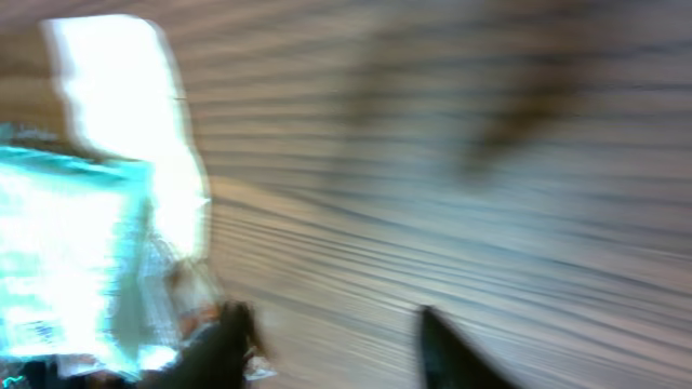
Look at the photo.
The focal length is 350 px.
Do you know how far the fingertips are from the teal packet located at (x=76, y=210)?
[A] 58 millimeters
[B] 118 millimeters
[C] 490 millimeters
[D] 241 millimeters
B
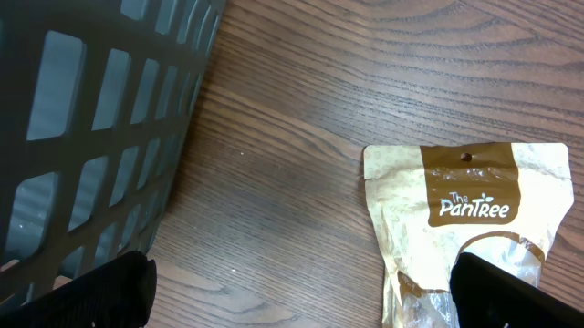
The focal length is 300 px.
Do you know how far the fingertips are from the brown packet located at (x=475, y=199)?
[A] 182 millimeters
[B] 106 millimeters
A
